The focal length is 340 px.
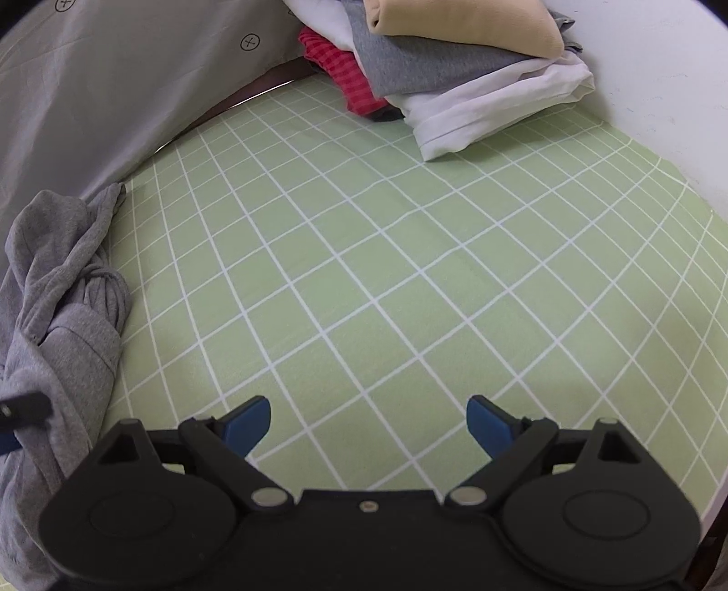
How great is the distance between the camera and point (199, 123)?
1.339 ft

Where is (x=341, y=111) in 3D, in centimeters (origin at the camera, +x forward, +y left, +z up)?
(36.3, 2.7, 22.0)

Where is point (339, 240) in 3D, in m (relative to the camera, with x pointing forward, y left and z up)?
(0.248, 0.018, 0.041)

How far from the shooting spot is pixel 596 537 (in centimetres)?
3.5

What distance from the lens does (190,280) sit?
0.815ft

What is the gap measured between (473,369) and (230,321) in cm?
16.2

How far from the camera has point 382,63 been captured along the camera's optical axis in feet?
0.782

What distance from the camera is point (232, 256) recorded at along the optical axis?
255 millimetres

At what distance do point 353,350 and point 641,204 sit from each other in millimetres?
302

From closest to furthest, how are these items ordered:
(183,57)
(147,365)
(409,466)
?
1. (409,466)
2. (147,365)
3. (183,57)

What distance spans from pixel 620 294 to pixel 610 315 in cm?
2.4

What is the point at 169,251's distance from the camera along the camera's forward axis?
0.272 metres

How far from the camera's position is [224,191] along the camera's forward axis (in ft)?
1.003

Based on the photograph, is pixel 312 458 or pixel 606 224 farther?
pixel 606 224

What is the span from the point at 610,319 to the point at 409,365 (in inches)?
5.69

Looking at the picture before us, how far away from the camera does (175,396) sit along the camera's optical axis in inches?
7.74

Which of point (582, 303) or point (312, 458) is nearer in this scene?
point (312, 458)

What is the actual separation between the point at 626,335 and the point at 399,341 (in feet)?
0.520

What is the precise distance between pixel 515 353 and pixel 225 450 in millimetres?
170

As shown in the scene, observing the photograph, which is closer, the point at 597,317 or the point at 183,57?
the point at 597,317

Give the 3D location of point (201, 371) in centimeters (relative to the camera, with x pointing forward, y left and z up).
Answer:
(20.5, 10.8, -5.0)

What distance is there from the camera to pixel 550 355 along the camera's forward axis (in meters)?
0.182

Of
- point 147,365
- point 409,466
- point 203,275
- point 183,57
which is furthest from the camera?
point 183,57
